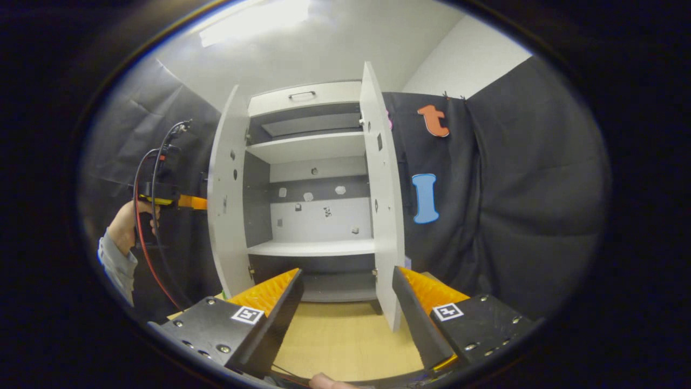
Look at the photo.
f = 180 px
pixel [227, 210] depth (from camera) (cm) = 43.9
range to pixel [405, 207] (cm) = 92.1
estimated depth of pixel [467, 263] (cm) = 90.8
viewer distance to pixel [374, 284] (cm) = 72.7
